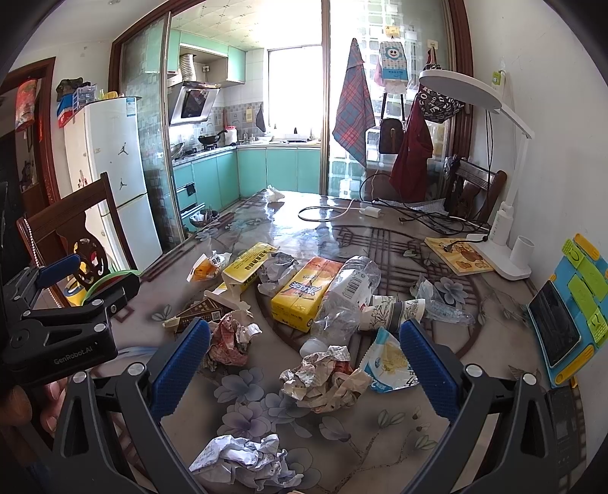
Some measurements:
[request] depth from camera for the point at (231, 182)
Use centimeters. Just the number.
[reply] 282.2
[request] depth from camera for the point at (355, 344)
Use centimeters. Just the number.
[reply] 28.9
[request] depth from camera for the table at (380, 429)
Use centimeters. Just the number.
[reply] 18.6
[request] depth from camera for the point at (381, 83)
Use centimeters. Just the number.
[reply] 86.9
